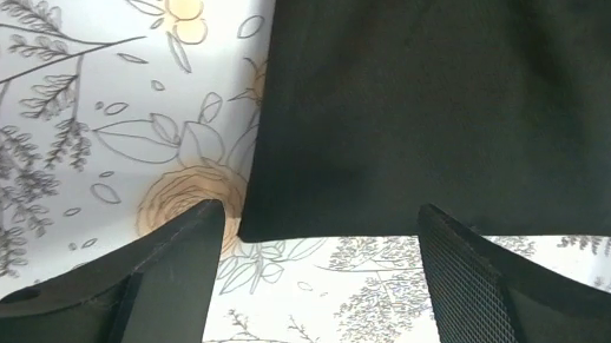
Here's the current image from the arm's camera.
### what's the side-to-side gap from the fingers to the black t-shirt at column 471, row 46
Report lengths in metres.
Something like 0.061 metres to the right.

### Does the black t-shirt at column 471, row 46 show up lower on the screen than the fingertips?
No.

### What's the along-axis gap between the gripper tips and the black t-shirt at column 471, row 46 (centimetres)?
7.0 centimetres.

